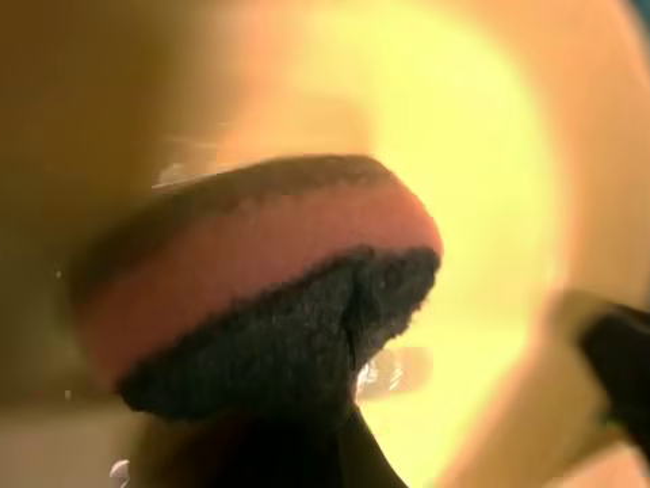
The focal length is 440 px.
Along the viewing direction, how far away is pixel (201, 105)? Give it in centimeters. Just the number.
7
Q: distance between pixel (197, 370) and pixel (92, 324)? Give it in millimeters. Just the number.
19
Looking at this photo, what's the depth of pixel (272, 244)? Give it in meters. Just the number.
0.07
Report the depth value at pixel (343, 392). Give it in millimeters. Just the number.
78
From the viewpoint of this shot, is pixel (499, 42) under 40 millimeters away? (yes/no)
No
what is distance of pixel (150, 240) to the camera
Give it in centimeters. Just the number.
7
